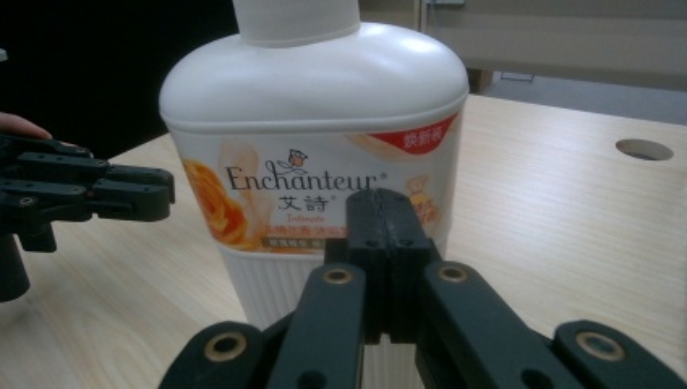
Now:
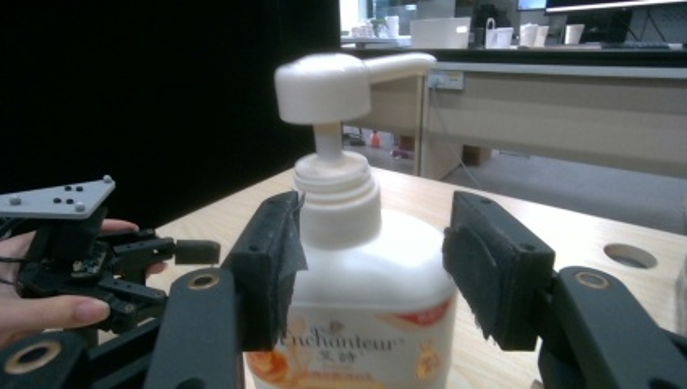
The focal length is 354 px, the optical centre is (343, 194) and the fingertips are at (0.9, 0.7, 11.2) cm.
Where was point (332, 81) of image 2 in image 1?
out of view
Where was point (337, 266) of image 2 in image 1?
[291, 66]
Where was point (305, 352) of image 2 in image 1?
[263, 199]
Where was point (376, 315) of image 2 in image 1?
[347, 136]
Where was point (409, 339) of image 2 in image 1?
[392, 173]
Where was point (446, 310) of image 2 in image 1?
[447, 132]
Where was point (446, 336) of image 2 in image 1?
[446, 175]
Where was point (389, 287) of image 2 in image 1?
[362, 91]
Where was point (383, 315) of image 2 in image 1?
[356, 136]
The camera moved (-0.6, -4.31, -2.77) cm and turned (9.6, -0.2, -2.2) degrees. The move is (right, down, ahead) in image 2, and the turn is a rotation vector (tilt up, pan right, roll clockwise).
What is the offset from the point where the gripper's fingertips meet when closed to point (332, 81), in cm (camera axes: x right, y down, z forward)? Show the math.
Match in image 1: out of view, so can't triangulate
Depth by eye ≈ 11.0 cm
Right of the camera = (x − centre x) × depth ÷ focal length = (332 − 343) × 11.0 ÷ 354 = -0.3 cm
Down from the camera = (y − centre y) × depth ÷ focal length = (81 − 194) × 11.0 ÷ 354 = -3.5 cm
Offset = (right, down, depth) − fingertips = (-0.3, -3.5, 11.0) − (0.9, 0.7, 11.2) = (-1.2, -4.2, -0.2) cm
Between the fingers? no
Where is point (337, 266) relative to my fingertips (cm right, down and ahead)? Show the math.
Match in image 1: (291, 66)
Lens distortion: small
Without the rotation = (291, 66) rotated by (-9.6, 0.2, 2.2) degrees = (298, 128)
Shift in y = 128 − 266 = -138 px
Pixels from centre = 128 − 194 = -66 px
Depth = (focal length × move down − pixels from centre × move ahead) ÷ shift = (354 × (-4.31) − (-66) × (-2.77)) ÷ (-138) = (-1525.74 − 182.82) ÷ (-138) = -1708.56 ÷ (-138) = 12.4 cm
Right of the camera = (x − centre x) × depth ÷ focal length = (337 − 343) × 12.4 ÷ 354 = -0.2 cm
Down from the camera = (y − centre y) × depth ÷ focal length = (266 − 194) × 12.4 ÷ 354 = 2.5 cm
Offset = (right, down, depth) − fingertips = (-0.2, 2.5, 12.4) − (0.9, 0.7, 11.2) = (-1.1, 1.8, 1.2) cm
Between the fingers? no
